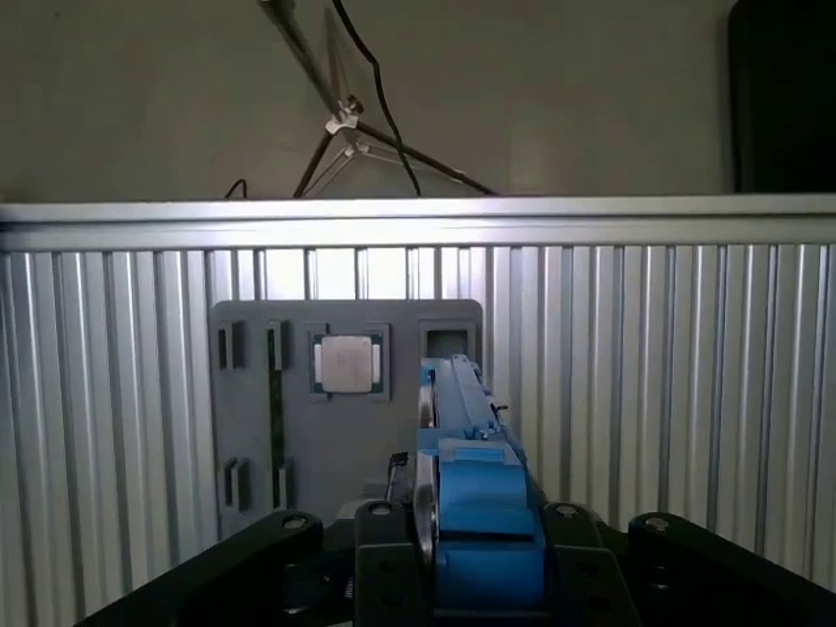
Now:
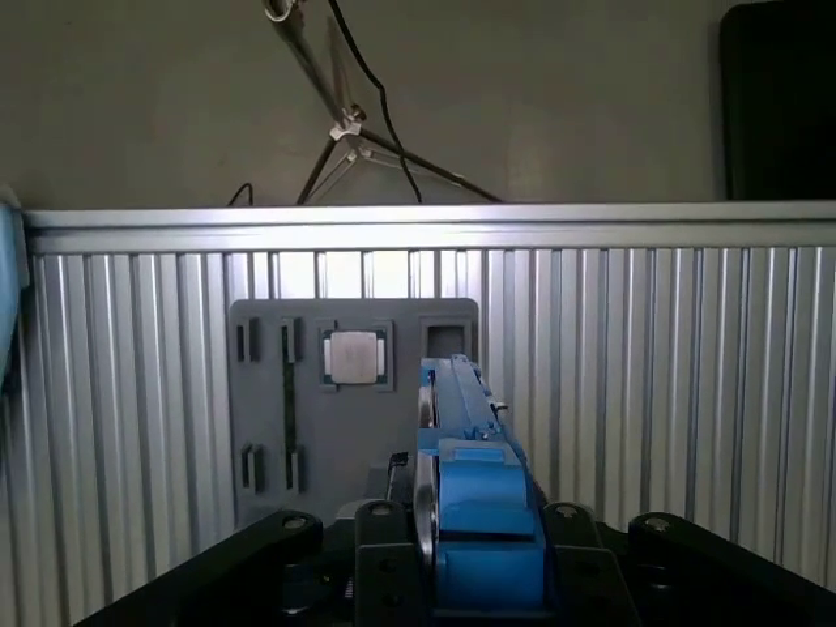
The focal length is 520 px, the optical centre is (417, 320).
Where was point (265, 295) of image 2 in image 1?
[251, 296]
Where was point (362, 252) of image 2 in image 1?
[356, 249]
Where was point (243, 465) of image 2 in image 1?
[226, 481]
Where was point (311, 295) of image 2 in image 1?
[301, 296]
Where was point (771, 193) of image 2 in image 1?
[781, 189]
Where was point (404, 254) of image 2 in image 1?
[401, 251]
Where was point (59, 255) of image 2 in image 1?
[26, 252]
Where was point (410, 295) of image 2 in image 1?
[408, 296]
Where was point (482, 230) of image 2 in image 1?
[486, 225]
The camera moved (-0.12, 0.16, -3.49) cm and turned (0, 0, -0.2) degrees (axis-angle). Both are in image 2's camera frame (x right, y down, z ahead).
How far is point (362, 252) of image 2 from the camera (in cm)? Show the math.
Match in image 1: (356, 249)
Lens distortion: small
Corrected for the turn = (356, 249) rotated by (0, 0, 0.2) degrees = (356, 249)
Disparity in x = 356 - 362 = -6 px, too small to triangulate
Depth ≈ 43.4 cm
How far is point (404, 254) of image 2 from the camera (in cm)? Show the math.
Match in image 1: (401, 251)
Lens distortion: small
Corrected for the turn = (401, 251) rotated by (0, 0, 0.2) degrees = (401, 251)
Disparity in x = 401 - 404 = -3 px, too small to triangulate
Depth ≈ 43.3 cm
